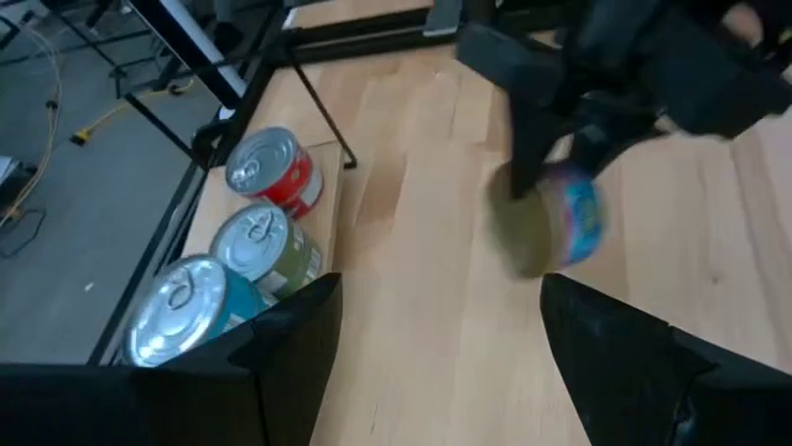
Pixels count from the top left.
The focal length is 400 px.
Range to the red can near <274, 172>?
1. 40.3 centimetres 2. 80.0 centimetres 3. 158.9 centimetres
1. 40.3 centimetres
The red can near <274, 172> — how wide is it in reality?
1. 10.1 centimetres 2. 5.4 centimetres
1. 10.1 centimetres
If I drew a straight line from the green can near <262, 245> to the red can near <274, 172>, how long would it be?
1. 3.9 centimetres 2. 18.4 centimetres 3. 8.5 centimetres 4. 1.8 centimetres
3. 8.5 centimetres
